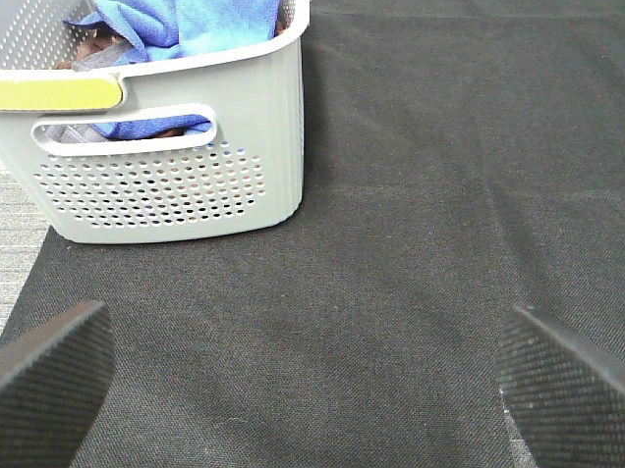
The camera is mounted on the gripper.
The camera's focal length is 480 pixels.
Which is further into the scene, the blue towel at <190, 23> or the pale grey perforated basket at <175, 184>? Answer: The blue towel.
Which is further into the scene, the spot at pixel <149, 115> or the spot at pixel <352, 277>? Answer: The spot at pixel <352, 277>.
Which is further into the scene, the spot at pixel <97, 159> or the spot at pixel <83, 65>? Answer: The spot at pixel <83, 65>.
